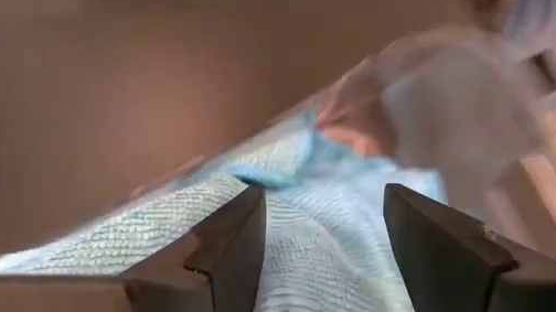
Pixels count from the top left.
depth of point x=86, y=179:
0.19 metres
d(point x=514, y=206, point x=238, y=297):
0.20 metres
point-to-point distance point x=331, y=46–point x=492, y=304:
0.17 metres
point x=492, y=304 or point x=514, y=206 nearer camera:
Point x=492, y=304
